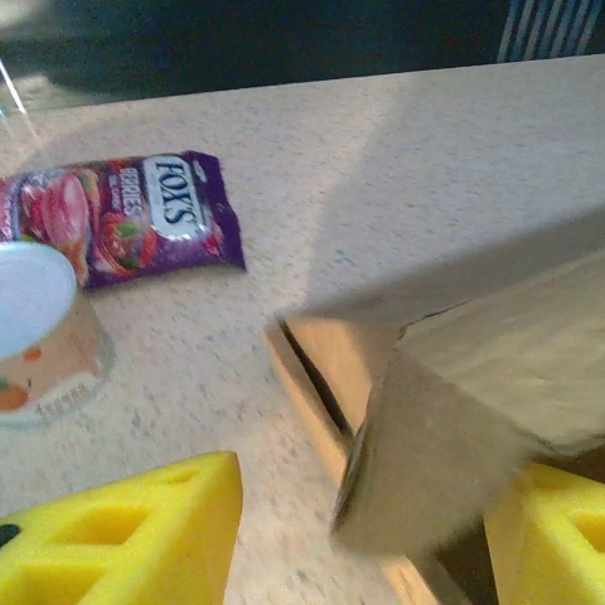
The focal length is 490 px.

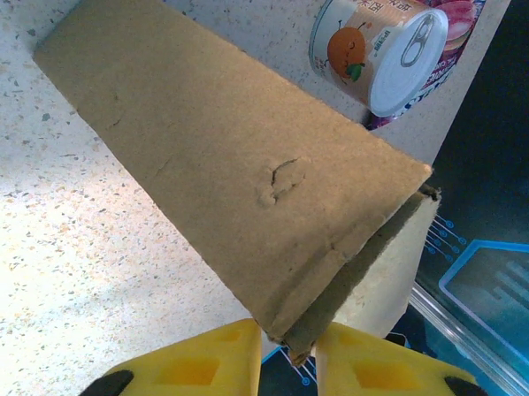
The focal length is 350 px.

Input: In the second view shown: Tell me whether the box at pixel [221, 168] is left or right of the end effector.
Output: Left.
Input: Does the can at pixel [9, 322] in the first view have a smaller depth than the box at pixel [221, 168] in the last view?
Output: No.
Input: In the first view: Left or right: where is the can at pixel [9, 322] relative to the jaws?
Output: Left.
